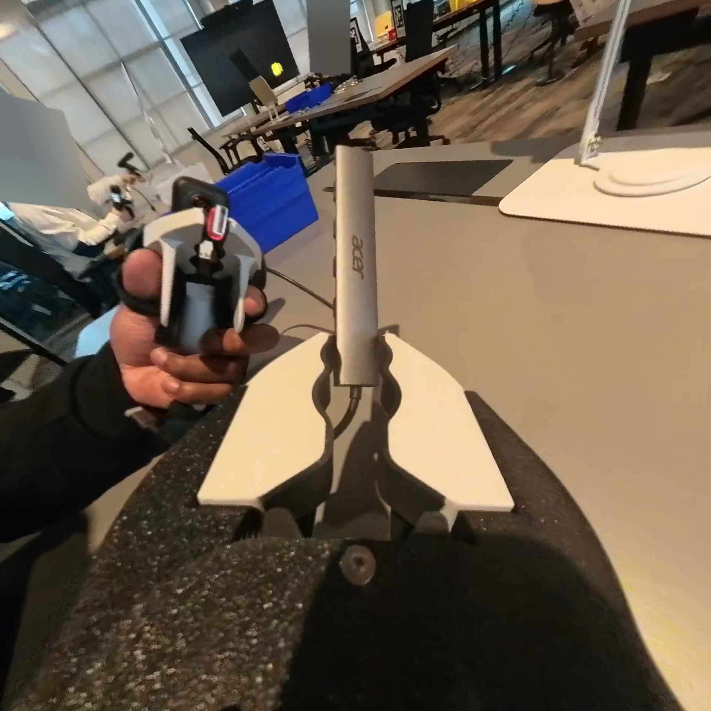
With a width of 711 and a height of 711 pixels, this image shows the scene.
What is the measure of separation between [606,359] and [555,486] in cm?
17.3

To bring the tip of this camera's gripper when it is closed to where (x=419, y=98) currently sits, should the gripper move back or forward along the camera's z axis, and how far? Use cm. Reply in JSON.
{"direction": "forward", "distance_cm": 201.6}

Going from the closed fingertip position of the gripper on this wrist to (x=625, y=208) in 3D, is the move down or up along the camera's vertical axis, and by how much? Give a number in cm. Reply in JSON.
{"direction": "up", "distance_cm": 12.1}

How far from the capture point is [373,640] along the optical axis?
41 mm

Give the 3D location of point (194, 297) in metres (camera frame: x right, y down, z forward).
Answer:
(-0.116, -0.042, 0.216)

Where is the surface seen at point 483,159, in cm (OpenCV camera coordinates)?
(19.4, -29.7, 45.2)

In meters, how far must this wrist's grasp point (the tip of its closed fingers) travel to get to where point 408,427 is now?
0.07

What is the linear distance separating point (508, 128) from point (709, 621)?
343.5cm

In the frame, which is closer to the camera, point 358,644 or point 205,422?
point 358,644

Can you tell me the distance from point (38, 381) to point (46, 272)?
162.6 cm

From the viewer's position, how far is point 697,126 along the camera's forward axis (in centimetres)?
30.8

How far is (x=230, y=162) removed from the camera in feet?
13.08

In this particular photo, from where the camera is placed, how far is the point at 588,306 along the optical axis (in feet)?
0.72

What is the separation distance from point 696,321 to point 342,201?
0.23m

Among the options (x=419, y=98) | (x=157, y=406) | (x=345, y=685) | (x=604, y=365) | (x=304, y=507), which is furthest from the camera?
(x=419, y=98)

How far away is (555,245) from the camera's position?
27.4 centimetres

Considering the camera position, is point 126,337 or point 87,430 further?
point 87,430

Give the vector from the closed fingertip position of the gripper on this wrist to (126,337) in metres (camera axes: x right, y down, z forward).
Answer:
(-0.165, -0.003, 0.072)

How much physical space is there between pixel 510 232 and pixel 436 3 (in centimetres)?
652.3

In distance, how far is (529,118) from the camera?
2553 millimetres

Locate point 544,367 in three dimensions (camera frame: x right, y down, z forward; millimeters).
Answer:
(128, 8, 202)

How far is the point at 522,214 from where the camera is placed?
318mm

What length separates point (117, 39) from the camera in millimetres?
4629

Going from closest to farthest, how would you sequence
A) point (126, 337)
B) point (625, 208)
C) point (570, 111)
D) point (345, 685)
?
1. point (345, 685)
2. point (126, 337)
3. point (625, 208)
4. point (570, 111)

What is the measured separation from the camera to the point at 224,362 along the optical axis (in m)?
0.22

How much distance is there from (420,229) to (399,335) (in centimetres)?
18.9

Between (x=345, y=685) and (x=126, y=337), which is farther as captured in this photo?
(x=126, y=337)
